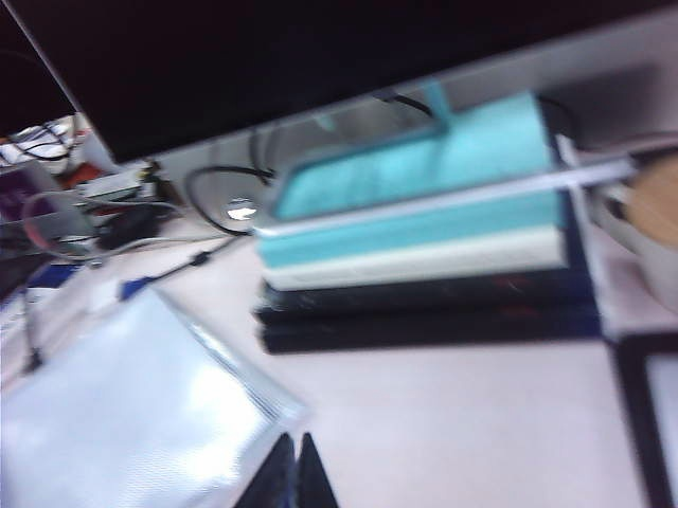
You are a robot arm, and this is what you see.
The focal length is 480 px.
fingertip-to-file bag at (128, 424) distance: 42.0 cm
